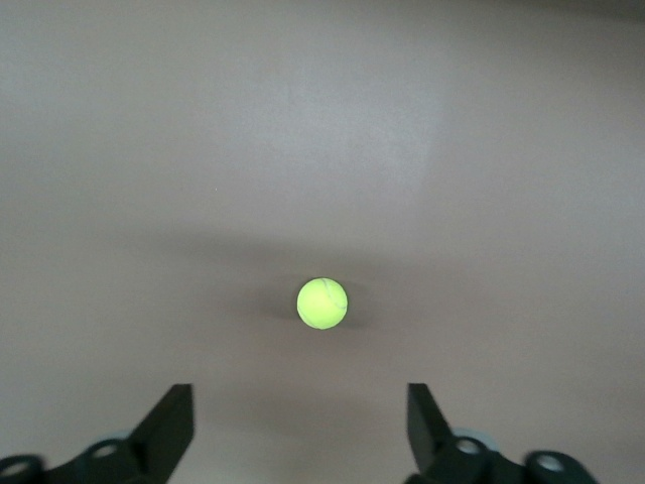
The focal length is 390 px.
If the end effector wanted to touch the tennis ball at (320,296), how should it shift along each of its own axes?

0.4 centimeters to the right, 3.1 centimeters down, 33.0 centimeters forward

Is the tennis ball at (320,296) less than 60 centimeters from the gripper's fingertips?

yes

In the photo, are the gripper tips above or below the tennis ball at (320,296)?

below

